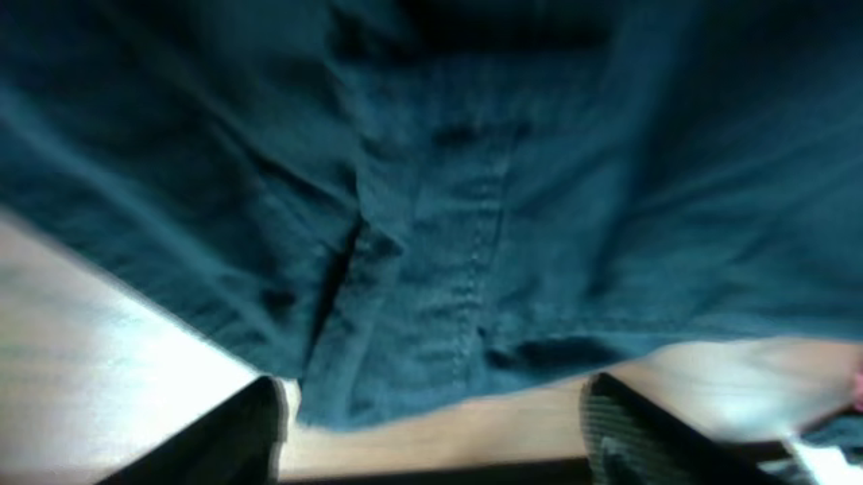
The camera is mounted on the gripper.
> Gripper-frame vertical error to the navy cloth @ (451, 200)? Answer in a sentence.
In the eye-in-hand camera, the up/down gap between the gripper's aim and the navy cloth @ (451, 200) is 3.7 centimetres up.
> Forward distance along the gripper's axis, fingertips to the navy cloth @ (451, 200)? Answer in a sentence.
Depth-wise, along the approach, the navy cloth @ (451, 200) lies in front of the fingers by 2.5 centimetres.
